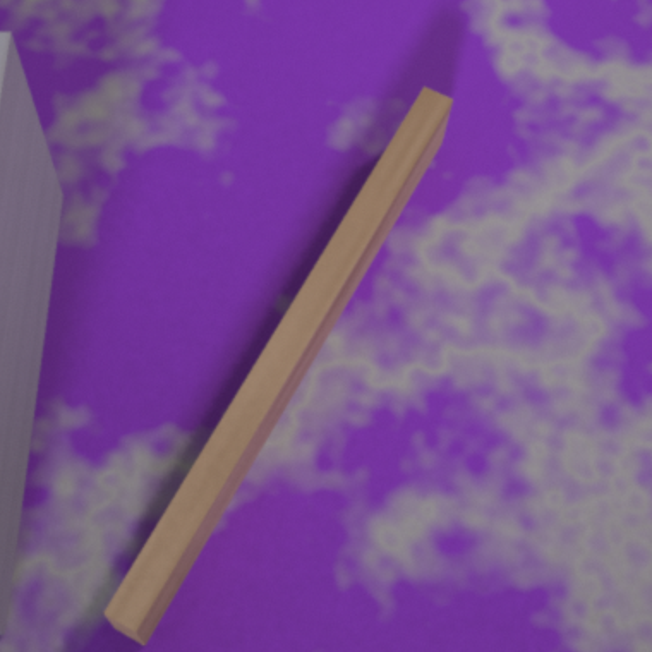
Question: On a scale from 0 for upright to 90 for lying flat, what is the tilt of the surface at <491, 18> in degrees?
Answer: 90

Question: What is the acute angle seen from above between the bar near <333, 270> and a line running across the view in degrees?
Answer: 62

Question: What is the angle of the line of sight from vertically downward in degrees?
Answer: 25

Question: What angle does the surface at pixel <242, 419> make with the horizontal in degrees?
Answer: 0

